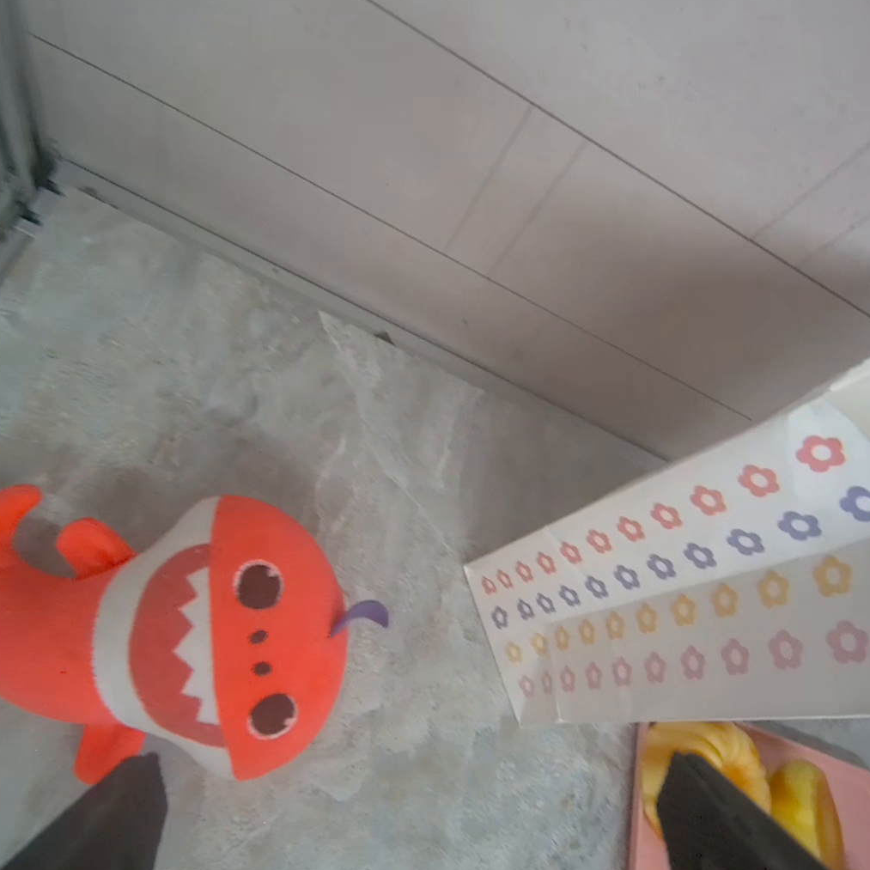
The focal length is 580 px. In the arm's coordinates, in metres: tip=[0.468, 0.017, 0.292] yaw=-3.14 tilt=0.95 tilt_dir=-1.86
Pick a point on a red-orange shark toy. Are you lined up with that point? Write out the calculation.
Red-orange shark toy: pixel (197, 645)
Where the gripper would land, going straight down: (244, 747)
Gap right in the image ≈ -0.027 m
Gap up in the image ≈ 0.040 m
Image right, in the arm's axes = (cos(yaw), sin(yaw)) = (cos(-3.14), sin(-3.14)) = (-1.000, -0.002)
Image up, in the arm's axes = (-sin(yaw), cos(yaw)) = (0.002, -1.000)
Move = gap right * image right + gap up * image up = -0.027 * (-1.000, -0.002) + 0.040 * (0.002, -1.000) = (0.027, -0.040) m
Goal = tip + move = (0.468, 0.017) + (0.027, -0.040) = (0.495, -0.023) m
Length of the move = sqrt(0.027^2 + (-0.040)^2) = 0.048 m
Lined up (within 0.02 m)? 0.048 >= 0.02, so no
